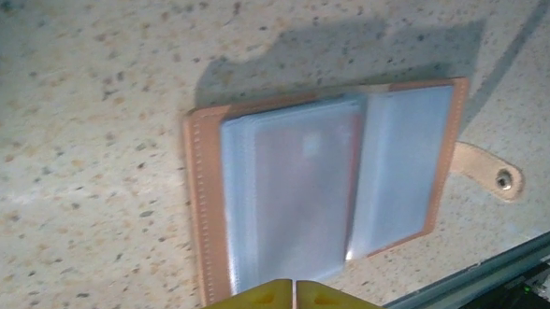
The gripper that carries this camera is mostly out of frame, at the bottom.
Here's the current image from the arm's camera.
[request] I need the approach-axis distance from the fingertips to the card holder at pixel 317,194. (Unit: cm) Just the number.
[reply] 7.7
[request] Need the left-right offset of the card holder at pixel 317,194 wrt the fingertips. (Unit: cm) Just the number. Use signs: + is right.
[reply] 1.0
